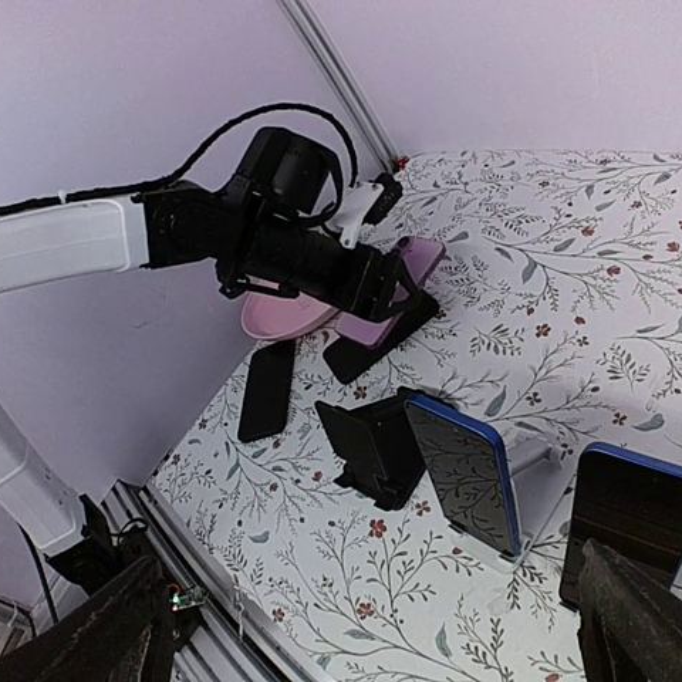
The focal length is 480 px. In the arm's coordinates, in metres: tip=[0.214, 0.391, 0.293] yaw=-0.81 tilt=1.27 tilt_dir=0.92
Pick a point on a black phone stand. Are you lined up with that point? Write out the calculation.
Black phone stand: at (371, 436)
Where the gripper would land, going straight down: (565, 661)
Error right in the image ≈ -0.099 m
Error up in the image ≈ 0.180 m
Image right, in the arm's axes = (cos(yaw), sin(yaw)) = (cos(-0.81), sin(-0.81)) = (0.689, -0.724)
Image up, in the arm's axes = (-sin(yaw), cos(yaw)) = (0.724, 0.689)
Move = error right × image right + error up × image up = -0.099 × (0.689, -0.724) + 0.180 × (0.724, 0.689) = (0.062, 0.196) m
Goal = tip + move = (0.214, 0.391) + (0.062, 0.196) = (0.276, 0.587) m
Length of the move = √(0.062² + 0.196²) = 0.206 m
Lined up (within 0.02 m)? 0.206 ≥ 0.02, so no
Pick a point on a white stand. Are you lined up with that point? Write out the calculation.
White stand: at (542, 476)
Where the gripper would land, going straight down: (565, 661)
Error right in the image ≈ 0.010 m, ignoring height (the point only appears left of the landing spot because of the viewpoint)
Error up in the image ≈ 0.152 m
Image right, in the arm's axes = (cos(yaw), sin(yaw)) = (cos(-0.81), sin(-0.81)) = (0.689, -0.724)
Image up, in the arm's axes = (-sin(yaw), cos(yaw)) = (0.724, 0.689)
Move = error right × image right + error up × image up = 0.010 × (0.689, -0.724) + 0.152 × (0.724, 0.689) = (0.117, 0.097) m
Goal = tip + move = (0.214, 0.391) + (0.117, 0.097) = (0.331, 0.488) m
Length of the move = √(0.117² + 0.097²) = 0.152 m
Lined up (within 0.02 m)? 0.152 ≥ 0.02, so no
